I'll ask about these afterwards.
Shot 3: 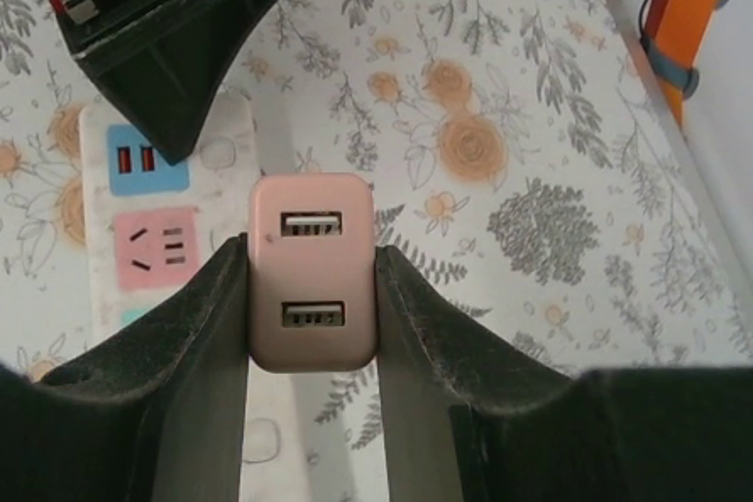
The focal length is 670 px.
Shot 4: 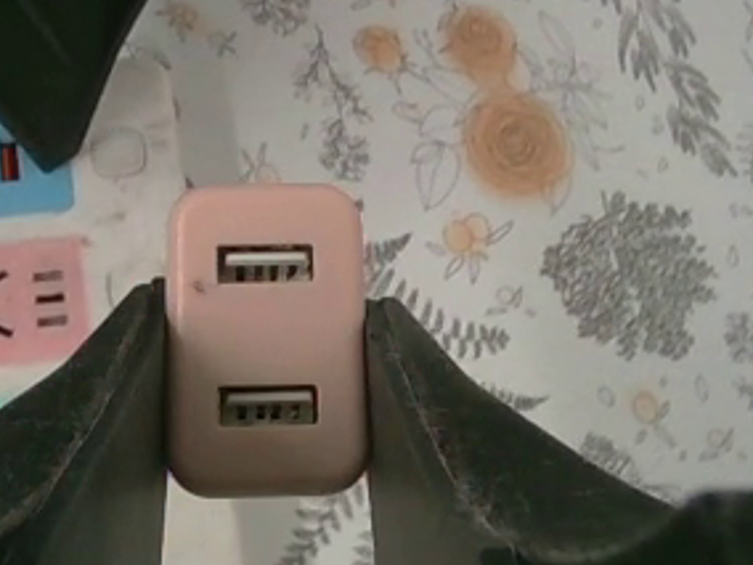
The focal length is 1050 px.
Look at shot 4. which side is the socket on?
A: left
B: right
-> A
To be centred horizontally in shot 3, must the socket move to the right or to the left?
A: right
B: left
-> A
